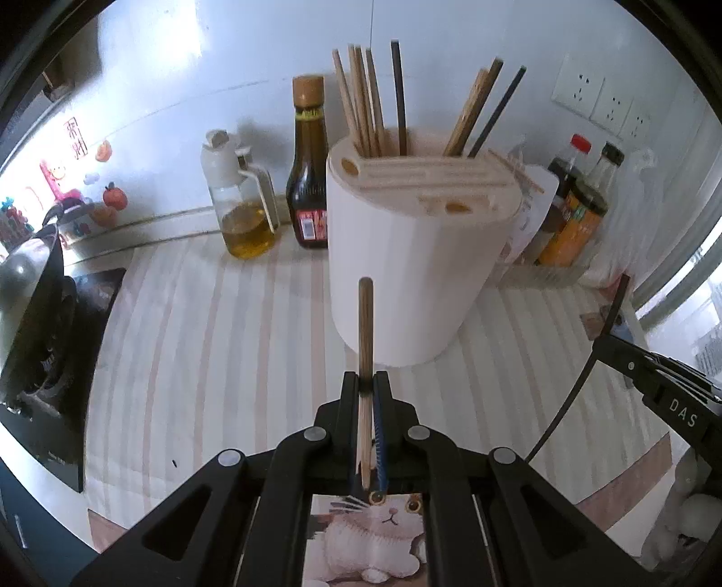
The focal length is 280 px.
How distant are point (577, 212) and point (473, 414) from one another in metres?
0.294

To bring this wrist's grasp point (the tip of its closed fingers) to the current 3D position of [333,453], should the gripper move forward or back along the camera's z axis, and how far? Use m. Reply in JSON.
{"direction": "back", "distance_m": 0.061}

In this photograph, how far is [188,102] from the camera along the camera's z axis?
224 millimetres

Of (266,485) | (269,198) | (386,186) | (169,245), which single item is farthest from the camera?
(169,245)

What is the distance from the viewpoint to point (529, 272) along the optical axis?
35.0 cm

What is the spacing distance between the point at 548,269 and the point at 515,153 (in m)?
0.178

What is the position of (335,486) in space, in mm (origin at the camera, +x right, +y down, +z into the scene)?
(-8, 48, 62)

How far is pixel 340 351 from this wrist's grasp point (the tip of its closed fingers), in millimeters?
183

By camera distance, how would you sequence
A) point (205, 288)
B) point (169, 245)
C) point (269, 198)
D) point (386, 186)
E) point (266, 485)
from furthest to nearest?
point (169, 245) > point (205, 288) > point (269, 198) > point (386, 186) > point (266, 485)

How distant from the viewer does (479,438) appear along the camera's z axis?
0.262 m

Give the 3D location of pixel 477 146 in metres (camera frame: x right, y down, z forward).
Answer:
(0.090, -0.126, 0.180)

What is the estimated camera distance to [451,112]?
282 mm

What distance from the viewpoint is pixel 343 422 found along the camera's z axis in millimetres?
81

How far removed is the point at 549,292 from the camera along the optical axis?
0.372 m

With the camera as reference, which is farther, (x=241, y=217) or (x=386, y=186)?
(x=241, y=217)

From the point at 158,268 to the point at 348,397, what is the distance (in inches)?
17.03

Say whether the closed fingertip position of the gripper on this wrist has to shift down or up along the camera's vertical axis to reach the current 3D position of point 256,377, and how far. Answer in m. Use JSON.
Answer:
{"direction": "down", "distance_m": 0.047}

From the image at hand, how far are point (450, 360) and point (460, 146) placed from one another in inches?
9.06

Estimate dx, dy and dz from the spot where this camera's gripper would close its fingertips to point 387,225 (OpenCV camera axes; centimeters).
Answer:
(1.3, -8.0, 2.0)

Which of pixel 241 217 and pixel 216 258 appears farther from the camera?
pixel 216 258

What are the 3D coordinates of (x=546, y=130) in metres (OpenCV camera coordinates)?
(0.275, -0.264, 0.285)

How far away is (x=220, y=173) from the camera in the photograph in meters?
0.256

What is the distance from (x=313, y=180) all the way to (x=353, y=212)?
0.549ft

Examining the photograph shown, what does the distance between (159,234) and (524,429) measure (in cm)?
63.3

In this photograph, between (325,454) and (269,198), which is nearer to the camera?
(325,454)

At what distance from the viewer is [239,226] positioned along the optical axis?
325mm

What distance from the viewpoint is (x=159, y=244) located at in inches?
15.15
